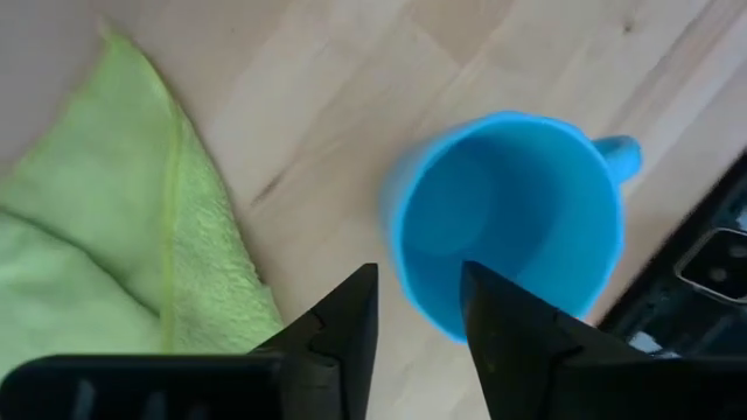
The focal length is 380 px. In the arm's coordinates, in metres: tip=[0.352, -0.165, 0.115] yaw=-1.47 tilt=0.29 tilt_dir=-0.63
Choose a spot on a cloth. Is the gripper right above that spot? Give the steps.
Cloth: pixel (117, 233)
Spot straight below the gripper: (356, 220)
Error right in the image ≈ -0.127 m
Error up in the image ≈ -0.001 m
Image right, in the arm's axes = (cos(yaw), sin(yaw)) = (cos(-1.47), sin(-1.47)) = (0.101, -0.995)
Image up, in the arm's axes = (-sin(yaw), cos(yaw)) = (0.995, 0.101)
Move = error right × image right + error up × image up = -0.127 × (0.101, -0.995) + (-0.001) × (0.995, 0.101) = (-0.014, 0.126) m
New position = tip + move = (0.352, -0.165) + (-0.014, 0.126) = (0.338, -0.039) m
Length of the move = √((-0.014)² + 0.126²) = 0.127 m
Lined up (within 0.02 m)? 0.127 ≥ 0.02, so no
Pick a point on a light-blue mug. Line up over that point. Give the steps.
Light-blue mug: pixel (507, 216)
Spot straight below the gripper: (356, 220)
Error right in the image ≈ 0.079 m
Error up in the image ≈ 0.004 m
Image right, in the arm's axes = (cos(yaw), sin(yaw)) = (cos(-1.47), sin(-1.47)) = (0.101, -0.995)
Image up, in the arm's axes = (-sin(yaw), cos(yaw)) = (0.995, 0.101)
Move = error right × image right + error up × image up = 0.079 × (0.101, -0.995) + 0.004 × (0.995, 0.101) = (0.012, -0.078) m
New position = tip + move = (0.352, -0.165) + (0.012, -0.078) = (0.364, -0.243) m
Length of the move = √(0.012² + (-0.078)²) = 0.079 m
Lined up already (within 0.02 m)? 0.079 ≥ 0.02, so no
